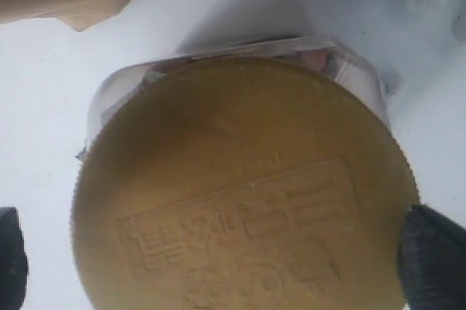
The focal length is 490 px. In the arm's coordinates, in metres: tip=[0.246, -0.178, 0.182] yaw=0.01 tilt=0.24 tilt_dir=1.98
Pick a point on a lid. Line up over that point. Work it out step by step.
Lid: pixel (238, 213)
Where the gripper would land: (213, 241)
Gap right in the picture ≈ 0.006 m
Gap up in the picture ≈ 0.008 m
Picture right, in the arm's axes = (cos(yaw), sin(yaw)) = (cos(0.01), sin(0.01)) = (1.000, 0.010)
Picture up, in the arm's axes = (-sin(yaw), cos(yaw)) = (-0.010, 1.000)
Move = gap right × picture right + gap up × picture up = 0.006 × (1.000, 0.010) + 0.008 × (-0.010, 1.000) = (0.006, 0.008) m
Target = tip + move = (0.246, -0.178) + (0.006, 0.008) = (0.252, -0.170) m
Distance to move = √(0.006² + 0.008²) = 0.010 m
Lined up already (within 0.02 m)? 0.010 < 0.02, so yes
